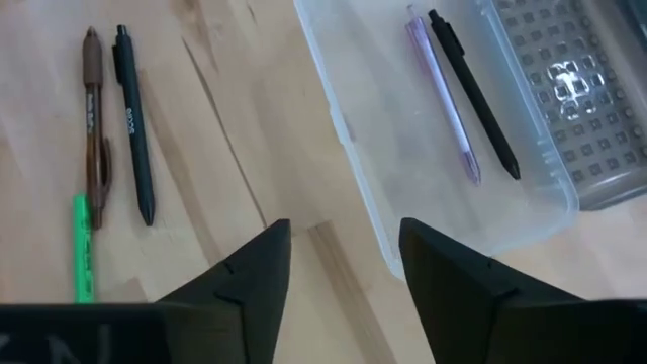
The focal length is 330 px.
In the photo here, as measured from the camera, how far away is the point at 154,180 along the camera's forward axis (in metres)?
0.22

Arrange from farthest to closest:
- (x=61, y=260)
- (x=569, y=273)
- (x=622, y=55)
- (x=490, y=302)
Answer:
(x=622, y=55) → (x=569, y=273) → (x=61, y=260) → (x=490, y=302)

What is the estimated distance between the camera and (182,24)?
0.802 ft

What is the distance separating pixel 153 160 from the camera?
226mm

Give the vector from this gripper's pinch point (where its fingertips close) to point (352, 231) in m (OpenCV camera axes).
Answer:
(0.010, 0.017, 0.124)

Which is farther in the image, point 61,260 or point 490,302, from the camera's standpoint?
point 61,260

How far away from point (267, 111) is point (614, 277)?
11.52 inches

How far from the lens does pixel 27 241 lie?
0.21m

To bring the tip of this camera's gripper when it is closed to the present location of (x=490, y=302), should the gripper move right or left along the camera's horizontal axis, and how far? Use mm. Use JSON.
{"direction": "right", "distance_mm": 21}

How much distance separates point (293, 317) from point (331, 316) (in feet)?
0.08

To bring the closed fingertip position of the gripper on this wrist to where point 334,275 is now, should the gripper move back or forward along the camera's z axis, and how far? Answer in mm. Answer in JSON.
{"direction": "forward", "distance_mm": 118}

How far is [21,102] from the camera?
0.730 feet

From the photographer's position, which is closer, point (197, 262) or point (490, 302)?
point (490, 302)

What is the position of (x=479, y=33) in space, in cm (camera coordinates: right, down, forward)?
(12.9, -12.0, 26.8)

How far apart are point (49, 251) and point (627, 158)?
434mm

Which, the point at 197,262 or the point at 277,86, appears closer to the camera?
the point at 197,262

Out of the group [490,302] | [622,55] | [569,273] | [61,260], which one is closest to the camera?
[490,302]

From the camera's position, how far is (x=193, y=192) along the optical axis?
0.23 meters

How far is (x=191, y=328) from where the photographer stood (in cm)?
3.6

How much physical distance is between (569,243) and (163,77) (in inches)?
12.97

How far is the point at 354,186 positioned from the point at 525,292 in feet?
0.58

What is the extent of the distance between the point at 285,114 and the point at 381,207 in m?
0.10

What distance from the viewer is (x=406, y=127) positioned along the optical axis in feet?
0.82

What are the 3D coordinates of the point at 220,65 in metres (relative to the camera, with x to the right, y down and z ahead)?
(-0.075, -0.085, 0.242)

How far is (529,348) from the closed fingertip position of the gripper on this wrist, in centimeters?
6.1

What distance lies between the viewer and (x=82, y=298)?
7.89 inches

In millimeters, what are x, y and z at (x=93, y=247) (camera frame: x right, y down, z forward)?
(-150, 44, 213)
